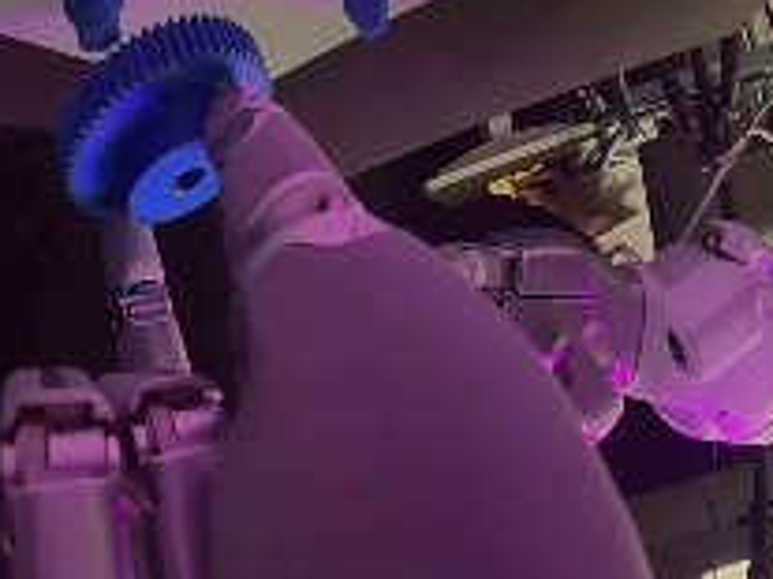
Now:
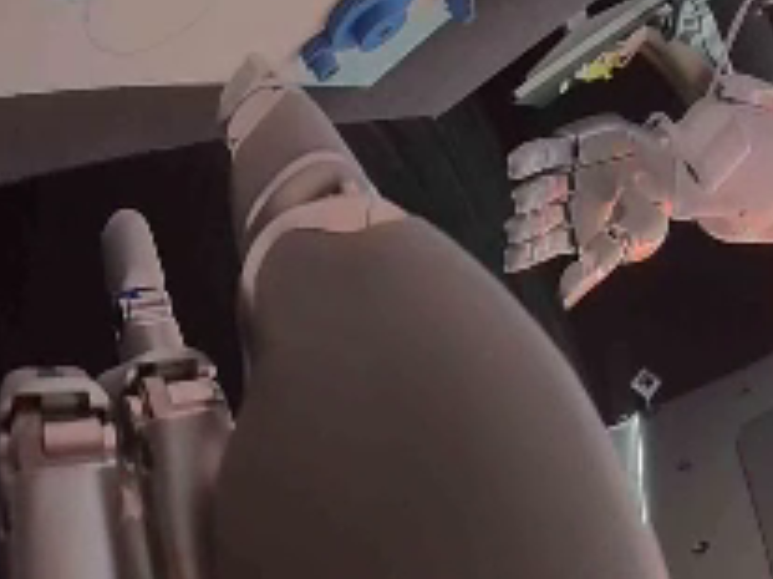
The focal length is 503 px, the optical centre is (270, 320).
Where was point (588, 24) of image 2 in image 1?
[510, 135]
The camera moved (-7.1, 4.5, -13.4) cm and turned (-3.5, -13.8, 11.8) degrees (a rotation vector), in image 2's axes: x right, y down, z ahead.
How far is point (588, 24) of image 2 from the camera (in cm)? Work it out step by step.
Same point in image 1: (510, 135)
Lens distortion: too large to triangulate
Depth ≈ 135.2 cm
